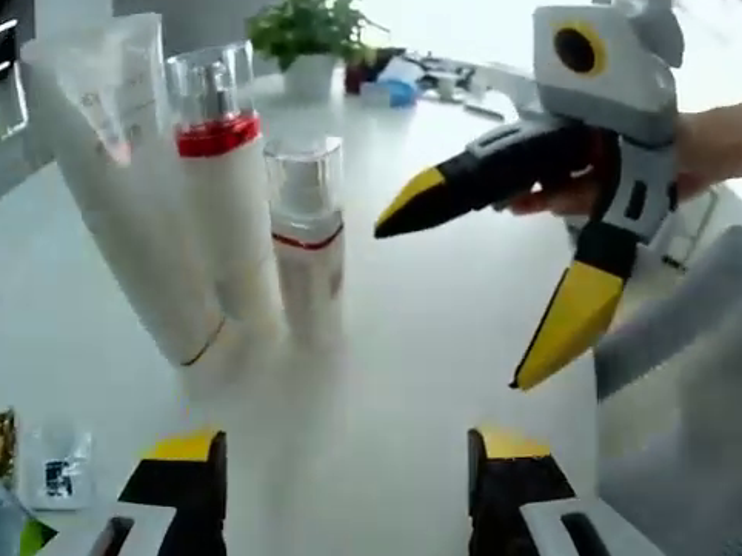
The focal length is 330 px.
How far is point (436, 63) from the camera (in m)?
1.072
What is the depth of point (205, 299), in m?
0.147
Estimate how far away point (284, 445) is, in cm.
15.3
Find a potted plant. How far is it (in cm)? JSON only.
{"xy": [308, 31], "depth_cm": 62.8}
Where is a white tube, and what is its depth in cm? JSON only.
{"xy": [96, 88], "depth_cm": 6.5}
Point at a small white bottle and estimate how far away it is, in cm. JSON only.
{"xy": [305, 170], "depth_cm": 11.9}
